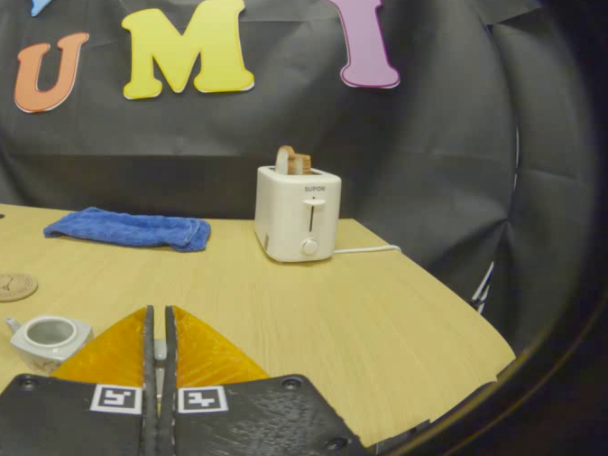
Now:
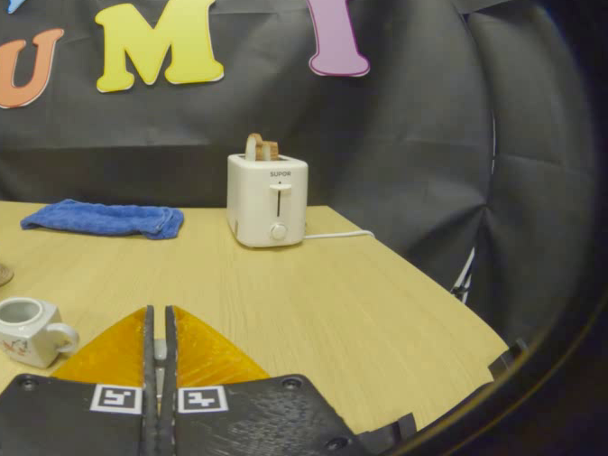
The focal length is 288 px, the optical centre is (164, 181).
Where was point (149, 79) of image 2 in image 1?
[177, 86]
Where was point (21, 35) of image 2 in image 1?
[45, 38]
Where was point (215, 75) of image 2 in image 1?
[245, 84]
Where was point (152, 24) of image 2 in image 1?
[181, 31]
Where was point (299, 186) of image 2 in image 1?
[333, 201]
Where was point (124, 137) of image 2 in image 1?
[152, 145]
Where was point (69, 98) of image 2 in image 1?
[94, 104]
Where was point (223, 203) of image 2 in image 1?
[251, 215]
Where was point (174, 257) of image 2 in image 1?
[203, 271]
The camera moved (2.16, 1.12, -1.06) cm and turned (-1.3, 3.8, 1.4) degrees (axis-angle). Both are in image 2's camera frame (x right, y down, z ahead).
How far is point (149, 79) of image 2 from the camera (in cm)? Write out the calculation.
Same point in image 1: (177, 86)
Lens distortion: too large to triangulate
Depth by eye ≈ 71.8 cm
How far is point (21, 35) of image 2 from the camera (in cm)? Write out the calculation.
Same point in image 1: (45, 38)
Lens distortion: too large to triangulate
Depth by eye ≈ 86.5 cm
